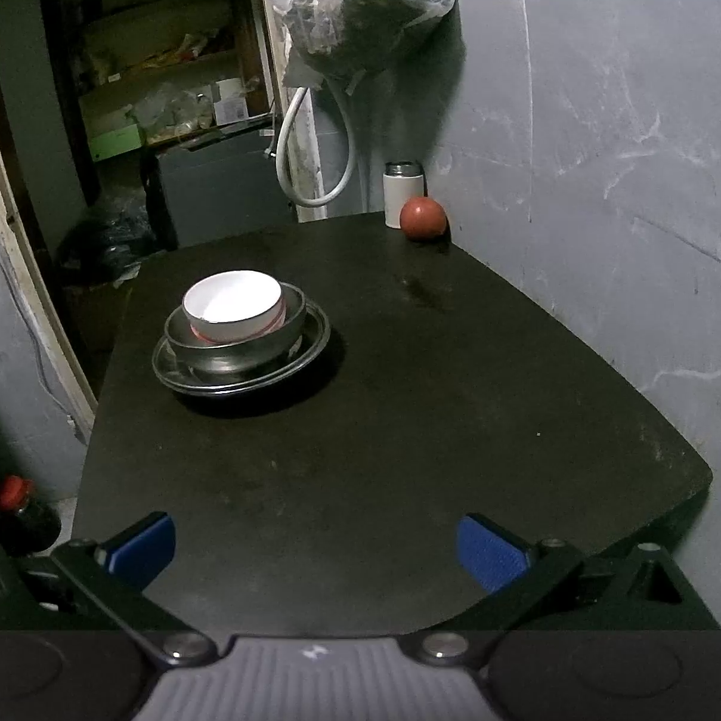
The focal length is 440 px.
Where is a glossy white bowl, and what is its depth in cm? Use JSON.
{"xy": [229, 306], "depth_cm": 36.6}
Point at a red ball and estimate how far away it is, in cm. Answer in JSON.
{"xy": [421, 214], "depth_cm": 59.3}
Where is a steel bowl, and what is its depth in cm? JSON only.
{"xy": [245, 355], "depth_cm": 35.0}
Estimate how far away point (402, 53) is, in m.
0.467
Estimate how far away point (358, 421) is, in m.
0.343
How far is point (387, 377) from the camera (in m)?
0.382
